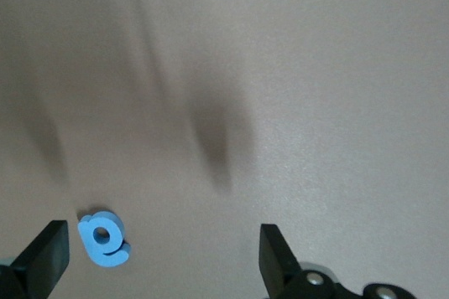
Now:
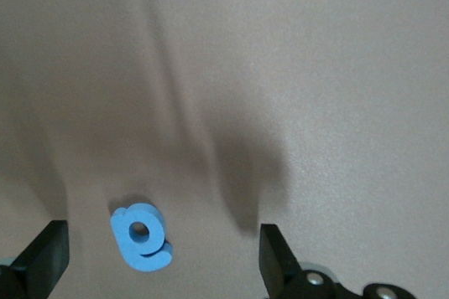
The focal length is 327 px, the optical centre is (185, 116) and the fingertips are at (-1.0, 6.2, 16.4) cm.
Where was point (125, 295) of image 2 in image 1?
[92, 286]
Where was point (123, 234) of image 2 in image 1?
[88, 236]
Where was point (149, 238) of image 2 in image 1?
[110, 240]
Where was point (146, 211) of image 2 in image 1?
[107, 218]
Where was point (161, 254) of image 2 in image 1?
[120, 252]
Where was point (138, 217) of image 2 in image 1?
[100, 223]
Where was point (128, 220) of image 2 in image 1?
[92, 226]
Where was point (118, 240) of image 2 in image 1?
[84, 242]
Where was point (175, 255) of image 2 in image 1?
[132, 253]
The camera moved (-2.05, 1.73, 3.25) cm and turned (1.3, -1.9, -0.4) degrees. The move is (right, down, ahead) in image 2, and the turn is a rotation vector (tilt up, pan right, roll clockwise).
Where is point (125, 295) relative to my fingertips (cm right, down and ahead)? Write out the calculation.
Same point in image 1: (92, 286)
Lens distortion: small
Corrected for the turn = (92, 286) rotated by (-1.3, 1.9, 0.4) degrees = (101, 293)
Shift in x = 101 - 125 = -24 px
Pixels from centre = 101 - 185 = -84 px
Depth = (focal length * move right - pixels from centre * move ahead) / shift = (327 * (-2.05) - (-84) * 3.25) / (-24) = (-670.35 - (-273)) / (-24) = -397.35 / (-24) = 16.6 cm
Right of the camera = (x - centre x) * depth / focal length = (125 - 185) * 16.6 / 327 = -3.0 cm
Down from the camera = (y - centre y) * depth / focal length = (295 - 116) * 16.6 / 327 = 9.1 cm
Offset = (right, down, depth) - fingertips = (-3.0, 9.1, 16.6) - (-1.0, 6.2, 16.4) = (-2.0, 2.9, 0.2) cm
If I closed now, would that point be between the fingertips? no
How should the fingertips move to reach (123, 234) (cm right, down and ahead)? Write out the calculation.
Same point in image 1: (88, 236)
Lens distortion: small
Corrected for the turn = (88, 236) rotated by (-1.3, 1.9, 0.4) degrees = (98, 243)
Shift in x = 98 - 123 = -25 px
Pixels from centre = 98 - 185 = -87 px
Depth = (focal length * move right - pixels from centre * move ahead) / shift = (327 * (-2.05) - (-87) * 3.25) / (-25) = (-670.35 - (-282.75)) / (-25) = -387.6 / (-25) = 15.5 cm
Right of the camera = (x - centre x) * depth / focal length = (123 - 185) * 15.5 / 327 = -2.9 cm
Down from the camera = (y - centre y) * depth / focal length = (234 - 116) * 15.5 / 327 = 5.6 cm
Offset = (right, down, depth) - fingertips = (-2.9, 5.6, 15.5) - (-1.0, 6.2, 16.4) = (-1.9, -0.6, -0.9) cm
If I closed now, would that point be between the fingertips? yes
